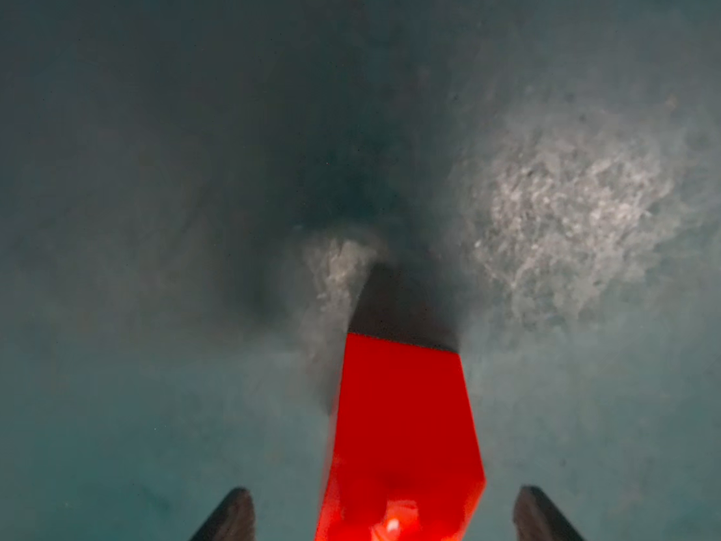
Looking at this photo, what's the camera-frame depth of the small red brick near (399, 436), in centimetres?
Roughly 9.0 centimetres.
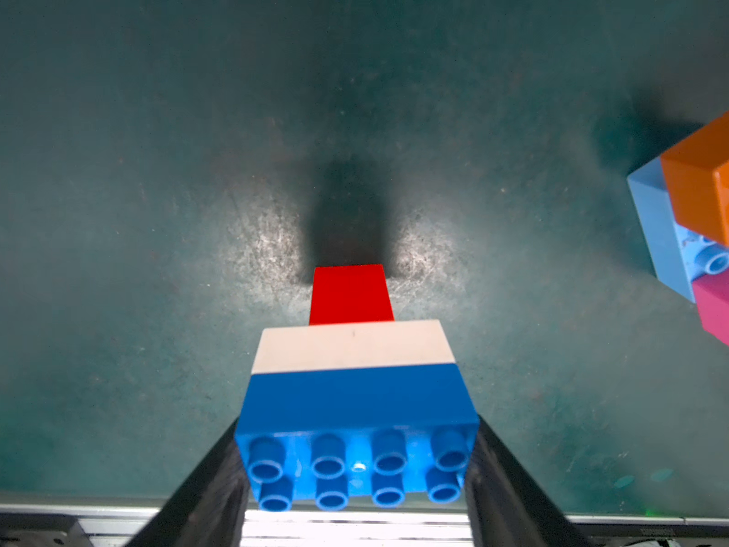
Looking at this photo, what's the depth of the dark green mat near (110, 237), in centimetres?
Roughly 12.6 centimetres.
